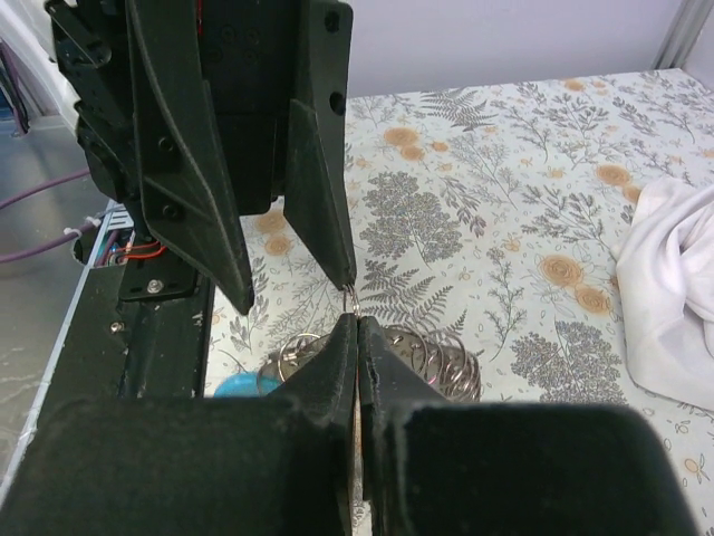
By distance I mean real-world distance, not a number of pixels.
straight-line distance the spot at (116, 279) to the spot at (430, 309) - 30.5 centimeters
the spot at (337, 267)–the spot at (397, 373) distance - 8.6 centimeters
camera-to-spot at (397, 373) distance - 9.4 centimeters
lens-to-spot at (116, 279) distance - 42.5 centimeters
